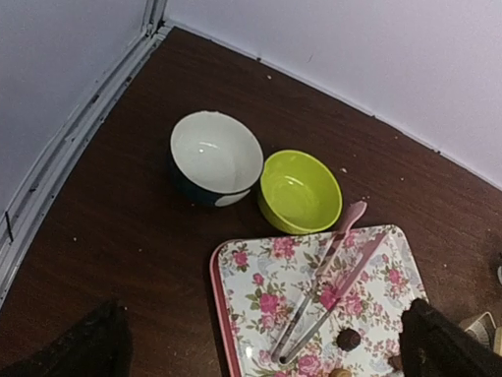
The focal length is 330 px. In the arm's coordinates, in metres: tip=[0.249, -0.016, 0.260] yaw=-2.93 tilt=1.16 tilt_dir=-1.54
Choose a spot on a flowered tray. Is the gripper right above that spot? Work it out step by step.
Flowered tray: at (261, 276)
Where the gripper would land: (166, 358)
Offset right in the picture: about 0.097 m
Offset up in the picture: about 0.103 m
Picture right, in the arm's axes = (cos(yaw), sin(yaw)) = (cos(-2.93), sin(-2.93)) = (-0.978, -0.210)
Picture up, in the arm's axes = (-sin(yaw), cos(yaw)) = (0.210, -0.978)
Move = offset right * picture right + offset up * picture up = 0.097 * (-0.978, -0.210) + 0.103 * (0.210, -0.978) = (-0.073, -0.121) m
Target = tip + move = (0.249, -0.016) + (-0.073, -0.121) = (0.176, -0.137) m
Length of the move = sqrt((-0.073)^2 + (-0.121)^2) = 0.141 m
Lined up (within 0.02 m)? 0.141 >= 0.02, so no
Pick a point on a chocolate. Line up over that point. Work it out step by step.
Chocolate: at (349, 338)
Where the gripper would land: (166, 358)
Offset right in the picture: about 0.204 m
Offset up in the picture: about 0.031 m
Picture right, in the arm's axes = (cos(yaw), sin(yaw)) = (cos(-2.93), sin(-2.93)) = (-0.978, -0.210)
Picture up, in the arm's axes = (-sin(yaw), cos(yaw)) = (0.210, -0.978)
Move = offset right * picture right + offset up * picture up = 0.204 * (-0.978, -0.210) + 0.031 * (0.210, -0.978) = (-0.193, -0.073) m
Target = tip + move = (0.249, -0.016) + (-0.193, -0.073) = (0.056, -0.089) m
Length of the move = sqrt((-0.193)^2 + (-0.073)^2) = 0.206 m
Lined up already (within 0.02 m)? 0.206 >= 0.02, so no
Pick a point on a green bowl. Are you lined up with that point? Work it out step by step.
Green bowl: at (301, 194)
Where the gripper would land: (166, 358)
Offset right in the picture: about 0.150 m
Offset up in the picture: about 0.223 m
Picture right, in the arm's axes = (cos(yaw), sin(yaw)) = (cos(-2.93), sin(-2.93)) = (-0.978, -0.210)
Picture up, in the arm's axes = (-sin(yaw), cos(yaw)) = (0.210, -0.978)
Move = offset right * picture right + offset up * picture up = 0.150 * (-0.978, -0.210) + 0.223 * (0.210, -0.978) = (-0.100, -0.250) m
Target = tip + move = (0.249, -0.016) + (-0.100, -0.250) = (0.149, -0.266) m
Length of the move = sqrt((-0.100)^2 + (-0.250)^2) = 0.269 m
Lined up (within 0.02 m)? 0.269 >= 0.02, so no
